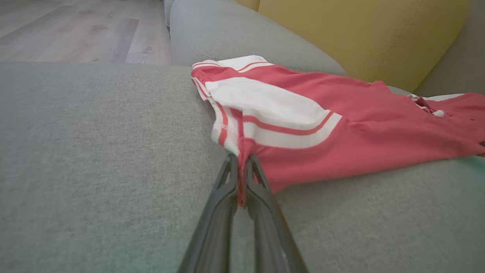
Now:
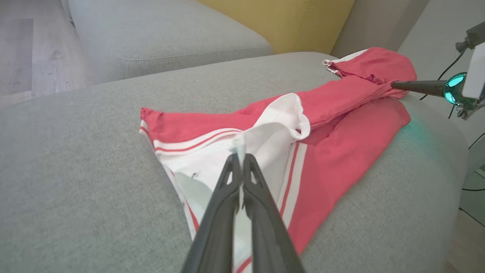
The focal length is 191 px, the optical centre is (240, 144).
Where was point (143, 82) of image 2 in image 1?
hidden
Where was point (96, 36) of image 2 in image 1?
[187, 34]
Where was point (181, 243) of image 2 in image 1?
hidden
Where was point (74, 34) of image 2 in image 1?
[167, 37]
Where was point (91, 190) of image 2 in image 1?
[152, 140]
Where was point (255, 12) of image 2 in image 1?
[335, 40]
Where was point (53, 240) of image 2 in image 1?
[102, 172]
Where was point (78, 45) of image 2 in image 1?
[167, 46]
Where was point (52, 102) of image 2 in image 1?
[141, 66]
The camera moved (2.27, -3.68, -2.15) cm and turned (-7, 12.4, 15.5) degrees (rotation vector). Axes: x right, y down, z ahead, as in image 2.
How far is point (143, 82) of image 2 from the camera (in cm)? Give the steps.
Match in image 1: hidden, so can't triangulate
Depth by eye ≈ 30.1 cm
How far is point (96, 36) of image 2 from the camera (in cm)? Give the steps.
Match in image 1: (187, 34)
Lens distortion: too large to triangulate
Depth by eye ≈ 51.3 cm
